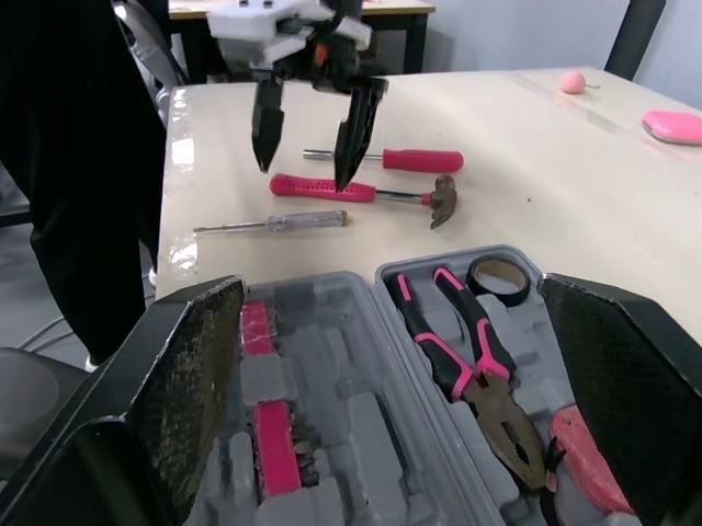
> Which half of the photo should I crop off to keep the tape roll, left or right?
left
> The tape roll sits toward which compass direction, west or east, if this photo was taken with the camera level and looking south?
west
